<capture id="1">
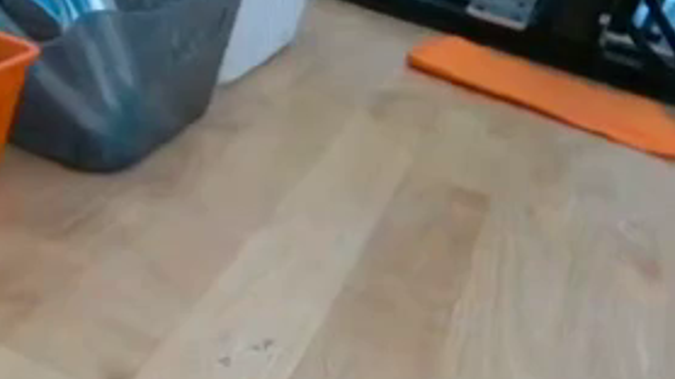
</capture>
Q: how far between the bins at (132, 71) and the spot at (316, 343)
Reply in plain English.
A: A straight line from the bins at (132, 71) to the spot at (316, 343) would be 0.146 m long.
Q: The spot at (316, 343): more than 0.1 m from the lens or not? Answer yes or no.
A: yes
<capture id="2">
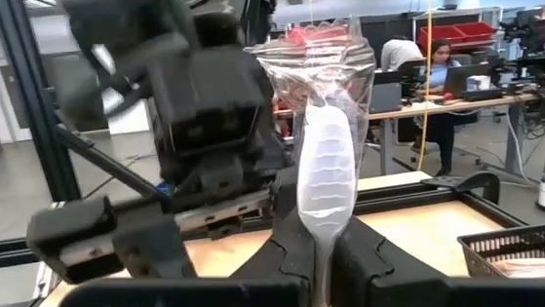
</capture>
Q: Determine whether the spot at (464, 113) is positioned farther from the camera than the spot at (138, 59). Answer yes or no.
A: yes
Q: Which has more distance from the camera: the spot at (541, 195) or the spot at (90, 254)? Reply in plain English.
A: Between the spot at (90, 254) and the spot at (541, 195), the object deeper in the scene is the spot at (541, 195).
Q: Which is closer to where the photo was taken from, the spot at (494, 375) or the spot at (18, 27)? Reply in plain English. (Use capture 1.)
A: For the spot at (494, 375) versus the spot at (18, 27), closer to the camera is the spot at (494, 375).
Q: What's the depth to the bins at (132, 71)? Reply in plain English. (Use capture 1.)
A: The bins at (132, 71) lies at roughly 0.347 m from the camera.
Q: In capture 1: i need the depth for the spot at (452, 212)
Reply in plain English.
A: From the lens, the spot at (452, 212) is about 0.427 m away.
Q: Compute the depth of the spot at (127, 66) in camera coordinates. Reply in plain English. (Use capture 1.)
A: The spot at (127, 66) is at a depth of 0.344 m.
